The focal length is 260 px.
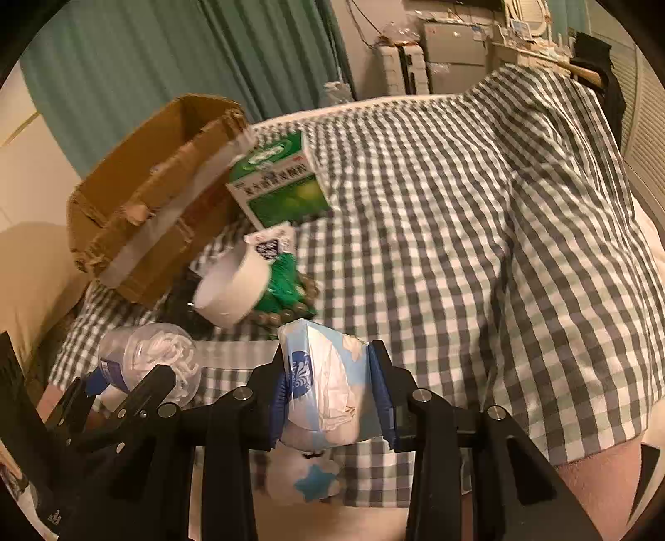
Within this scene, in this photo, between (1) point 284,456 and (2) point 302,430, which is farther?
(1) point 284,456

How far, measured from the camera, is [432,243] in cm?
23.3

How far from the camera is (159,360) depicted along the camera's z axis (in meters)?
0.146

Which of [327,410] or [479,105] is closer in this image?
[327,410]

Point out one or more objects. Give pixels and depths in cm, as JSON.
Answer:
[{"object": "pale blue tissue pack", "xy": [324, 383], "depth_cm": 8.7}]

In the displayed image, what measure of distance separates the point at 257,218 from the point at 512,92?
425 mm

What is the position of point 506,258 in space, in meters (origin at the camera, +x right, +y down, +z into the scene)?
(0.159, -0.018, 0.195)

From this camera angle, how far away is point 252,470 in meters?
0.156

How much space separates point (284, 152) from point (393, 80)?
4.992 ft

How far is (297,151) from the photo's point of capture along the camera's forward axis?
0.223 m

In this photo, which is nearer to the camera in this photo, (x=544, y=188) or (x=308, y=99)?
(x=544, y=188)

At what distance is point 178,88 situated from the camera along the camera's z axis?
0.982m

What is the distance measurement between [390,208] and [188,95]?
15.36 inches

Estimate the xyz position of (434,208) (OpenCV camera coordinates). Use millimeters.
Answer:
(110, -76, 256)

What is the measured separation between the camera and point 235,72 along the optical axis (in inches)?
57.95

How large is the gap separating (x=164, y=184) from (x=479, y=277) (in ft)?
1.030

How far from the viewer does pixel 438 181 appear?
0.905ft

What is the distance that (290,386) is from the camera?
0.284ft
